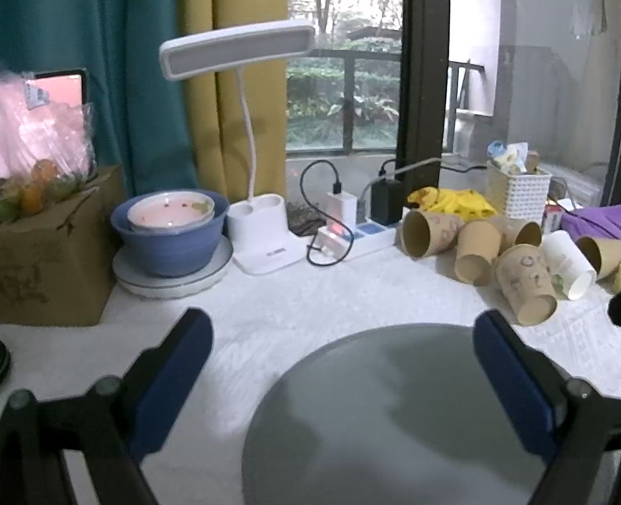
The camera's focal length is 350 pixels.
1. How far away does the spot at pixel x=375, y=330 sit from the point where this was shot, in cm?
approx. 37.8 centimeters
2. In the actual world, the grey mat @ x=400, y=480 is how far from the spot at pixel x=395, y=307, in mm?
approx. 230 millimeters
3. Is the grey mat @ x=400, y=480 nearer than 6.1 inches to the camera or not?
no
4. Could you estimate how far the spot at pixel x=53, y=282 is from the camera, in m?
approx. 0.318 meters
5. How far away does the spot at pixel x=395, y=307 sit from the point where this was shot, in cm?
approx. 41.9 centimeters
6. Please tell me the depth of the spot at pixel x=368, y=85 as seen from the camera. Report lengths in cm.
approx. 61.8 centimeters
